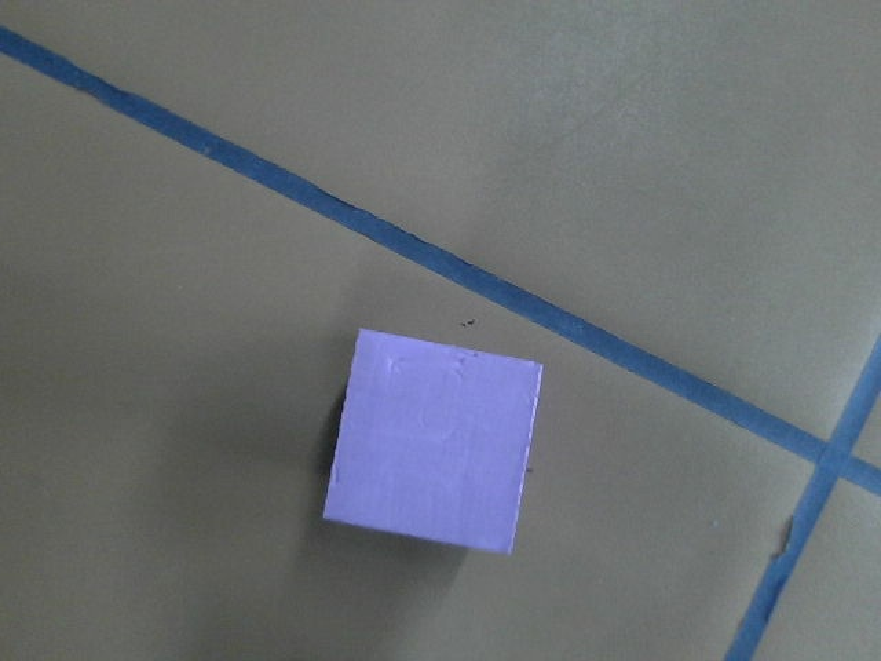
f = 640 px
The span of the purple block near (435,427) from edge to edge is 58 mm.
